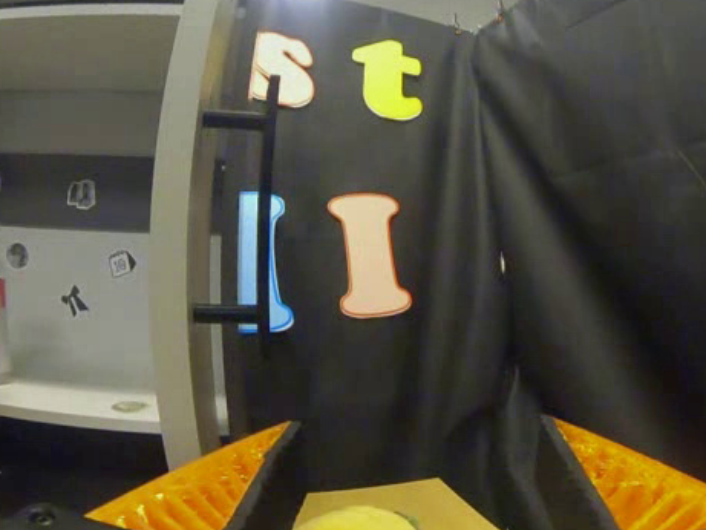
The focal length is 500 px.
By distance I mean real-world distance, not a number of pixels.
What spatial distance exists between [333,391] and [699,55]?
3.289ft

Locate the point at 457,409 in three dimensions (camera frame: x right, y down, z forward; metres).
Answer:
(0.228, 0.379, 1.055)

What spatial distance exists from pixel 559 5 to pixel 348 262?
0.826 metres

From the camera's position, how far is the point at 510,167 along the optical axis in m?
1.083

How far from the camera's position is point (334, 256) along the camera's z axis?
102.7 cm

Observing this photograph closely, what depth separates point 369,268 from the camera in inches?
41.28

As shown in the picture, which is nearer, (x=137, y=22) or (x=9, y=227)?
(x=137, y=22)

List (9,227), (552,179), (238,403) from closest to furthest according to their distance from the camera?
(238,403) < (9,227) < (552,179)

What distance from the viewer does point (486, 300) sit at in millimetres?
1093

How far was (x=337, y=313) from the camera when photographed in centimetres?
101.5

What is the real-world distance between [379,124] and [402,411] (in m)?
0.749

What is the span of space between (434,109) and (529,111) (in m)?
0.258

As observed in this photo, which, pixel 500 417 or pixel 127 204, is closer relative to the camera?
pixel 127 204

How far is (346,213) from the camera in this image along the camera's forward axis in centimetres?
104.9

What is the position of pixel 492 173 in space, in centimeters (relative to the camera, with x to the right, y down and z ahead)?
(33.9, -25.1, 113.8)

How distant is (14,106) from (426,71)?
99.6 cm

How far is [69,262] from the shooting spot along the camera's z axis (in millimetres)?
725

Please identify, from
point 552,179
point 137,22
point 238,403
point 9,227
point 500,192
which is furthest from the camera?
point 500,192

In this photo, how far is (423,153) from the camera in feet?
3.743

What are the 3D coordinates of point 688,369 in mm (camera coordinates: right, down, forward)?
(548, 216, 661)

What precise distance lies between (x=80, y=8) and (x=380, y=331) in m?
0.873

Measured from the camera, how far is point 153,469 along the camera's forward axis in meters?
0.634

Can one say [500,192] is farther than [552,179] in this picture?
Yes
